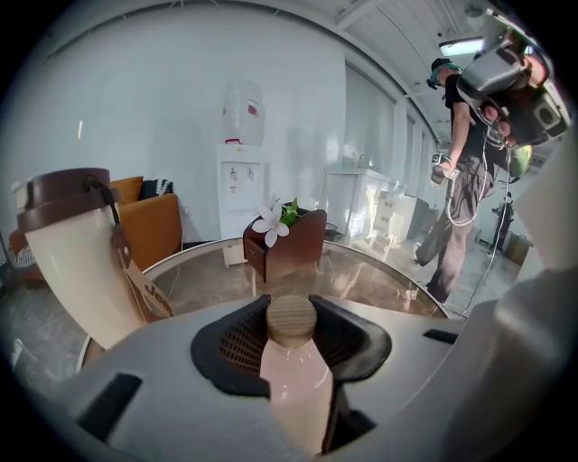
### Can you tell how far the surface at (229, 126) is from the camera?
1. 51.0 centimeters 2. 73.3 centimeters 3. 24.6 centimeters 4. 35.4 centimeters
2.

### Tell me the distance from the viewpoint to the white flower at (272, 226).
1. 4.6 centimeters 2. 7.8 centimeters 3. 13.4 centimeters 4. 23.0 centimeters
4.

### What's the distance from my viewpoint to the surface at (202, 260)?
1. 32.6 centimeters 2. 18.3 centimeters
1.

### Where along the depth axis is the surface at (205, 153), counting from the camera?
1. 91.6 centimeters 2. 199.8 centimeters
1.

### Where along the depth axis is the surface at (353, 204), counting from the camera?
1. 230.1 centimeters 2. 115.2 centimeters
2.

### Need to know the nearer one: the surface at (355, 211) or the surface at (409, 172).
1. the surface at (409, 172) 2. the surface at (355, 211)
2.

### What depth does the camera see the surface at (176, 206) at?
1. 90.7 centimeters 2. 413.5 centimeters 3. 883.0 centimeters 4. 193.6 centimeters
1.

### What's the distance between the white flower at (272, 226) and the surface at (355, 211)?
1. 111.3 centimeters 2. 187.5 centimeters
1.

